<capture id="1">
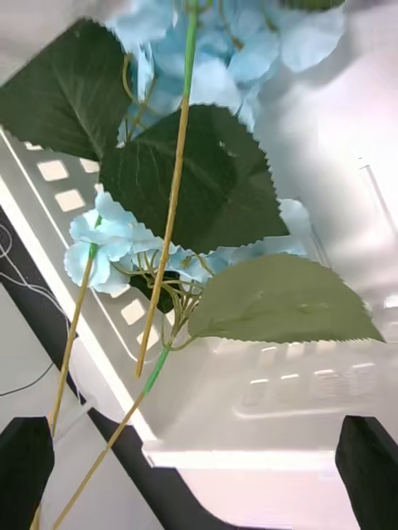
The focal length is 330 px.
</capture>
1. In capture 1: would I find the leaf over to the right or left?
right
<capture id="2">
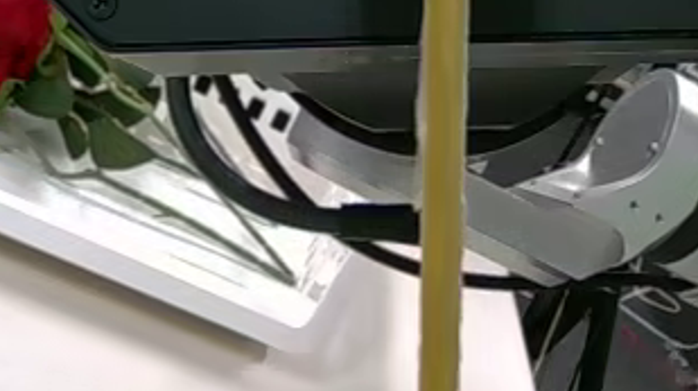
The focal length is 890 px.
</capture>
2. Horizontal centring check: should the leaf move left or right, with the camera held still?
right
